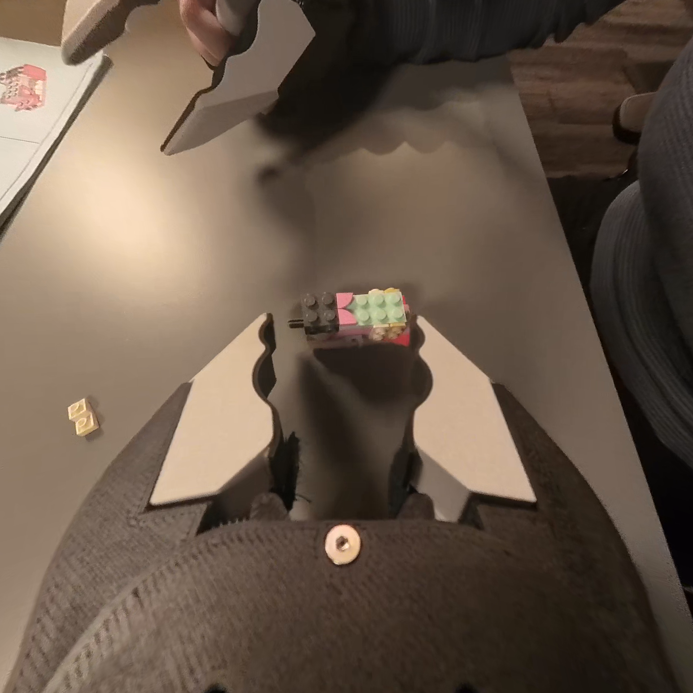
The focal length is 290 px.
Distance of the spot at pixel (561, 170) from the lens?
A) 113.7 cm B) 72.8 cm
A
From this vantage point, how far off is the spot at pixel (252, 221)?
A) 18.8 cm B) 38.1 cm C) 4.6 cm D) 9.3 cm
A
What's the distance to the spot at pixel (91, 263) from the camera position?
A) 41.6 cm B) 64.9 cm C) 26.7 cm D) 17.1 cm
D
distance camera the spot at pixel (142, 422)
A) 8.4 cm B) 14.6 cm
B
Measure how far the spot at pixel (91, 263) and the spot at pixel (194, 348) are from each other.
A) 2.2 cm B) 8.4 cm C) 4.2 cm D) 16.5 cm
B
